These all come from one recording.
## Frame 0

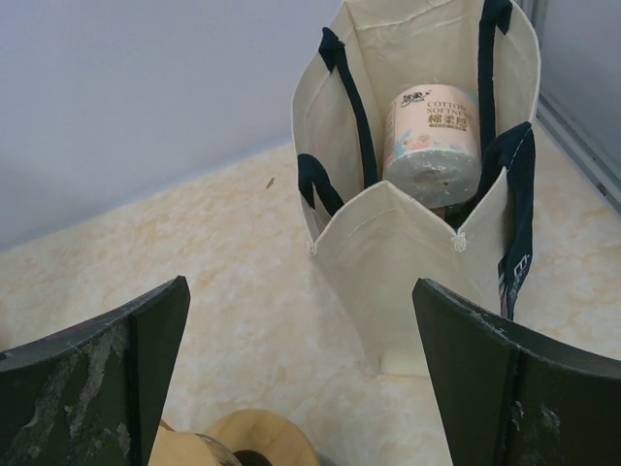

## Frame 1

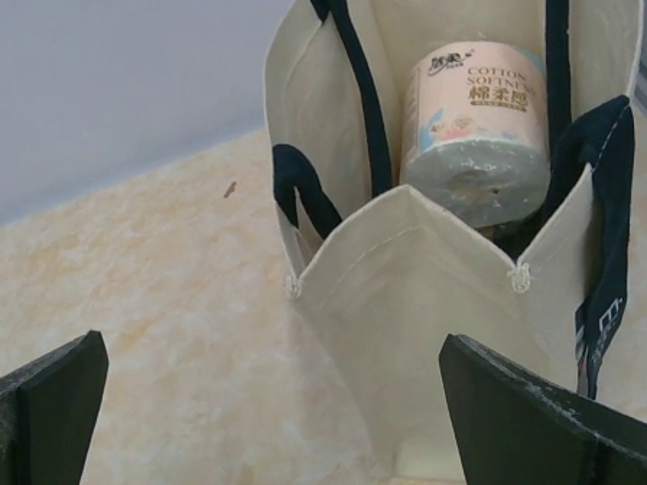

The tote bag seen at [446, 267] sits 26 cm from the camera.
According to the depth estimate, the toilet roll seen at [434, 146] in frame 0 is 39 cm from the camera.
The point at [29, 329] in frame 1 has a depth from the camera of 62 cm.
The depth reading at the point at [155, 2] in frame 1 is 60 cm.
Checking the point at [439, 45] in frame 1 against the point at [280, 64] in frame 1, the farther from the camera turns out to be the point at [439, 45] in frame 1.
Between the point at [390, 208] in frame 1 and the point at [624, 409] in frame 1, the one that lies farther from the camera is the point at [624, 409] in frame 1.
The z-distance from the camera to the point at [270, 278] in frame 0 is 55 cm.
